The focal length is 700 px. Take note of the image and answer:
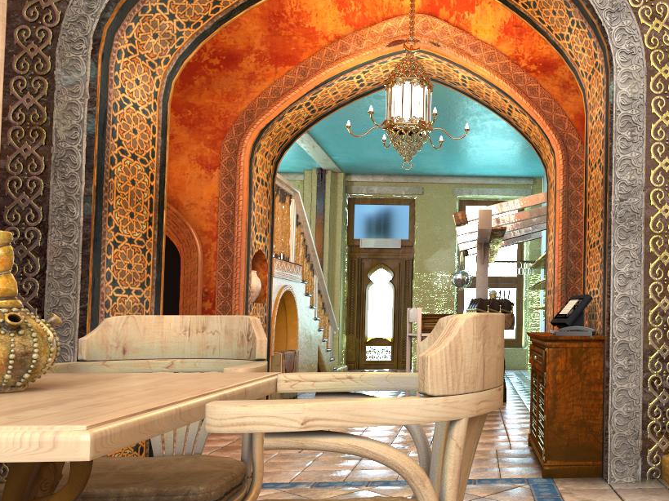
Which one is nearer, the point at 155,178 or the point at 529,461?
the point at 529,461

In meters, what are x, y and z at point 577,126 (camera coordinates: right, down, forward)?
(2.79, -1.50, 7.98)

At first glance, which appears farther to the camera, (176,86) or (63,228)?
(176,86)

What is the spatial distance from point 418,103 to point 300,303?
4645 millimetres

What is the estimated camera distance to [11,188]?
556 centimetres

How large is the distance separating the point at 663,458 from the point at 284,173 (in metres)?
13.0

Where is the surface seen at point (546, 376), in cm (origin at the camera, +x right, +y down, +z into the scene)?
(150, 91, 481)

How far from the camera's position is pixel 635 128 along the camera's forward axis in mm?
4693

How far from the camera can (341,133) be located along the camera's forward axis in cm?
1291

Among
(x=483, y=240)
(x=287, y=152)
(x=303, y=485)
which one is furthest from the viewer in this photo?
(x=287, y=152)

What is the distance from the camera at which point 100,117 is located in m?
5.57

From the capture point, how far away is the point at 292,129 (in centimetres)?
940

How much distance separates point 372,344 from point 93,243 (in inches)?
442

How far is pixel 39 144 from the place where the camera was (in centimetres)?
554

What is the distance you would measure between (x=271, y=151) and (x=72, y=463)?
26.4ft

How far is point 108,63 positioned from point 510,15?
4487mm

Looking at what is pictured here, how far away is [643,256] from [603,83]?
144 centimetres

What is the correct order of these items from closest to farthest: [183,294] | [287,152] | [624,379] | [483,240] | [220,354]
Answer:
[220,354], [624,379], [183,294], [483,240], [287,152]

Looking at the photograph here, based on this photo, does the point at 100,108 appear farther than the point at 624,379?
Yes

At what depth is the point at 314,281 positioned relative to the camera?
1254 centimetres

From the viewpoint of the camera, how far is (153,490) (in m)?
2.19

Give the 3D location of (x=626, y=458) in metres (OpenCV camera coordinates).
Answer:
(2.00, 1.46, 4.47)

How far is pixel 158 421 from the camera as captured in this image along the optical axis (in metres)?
1.32
